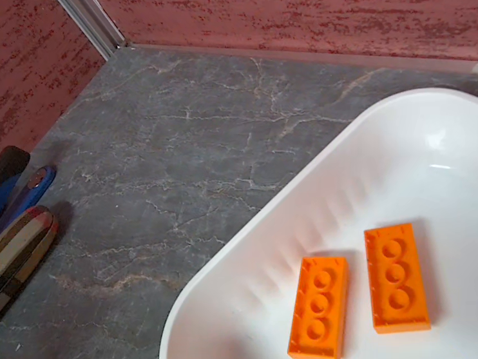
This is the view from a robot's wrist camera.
Of left or right, which half of the picture lacks the orange brick at column 398, row 293?
left
Does the orange brick at column 398, row 293 come after or before the image centre in a left-to-right scan?
after
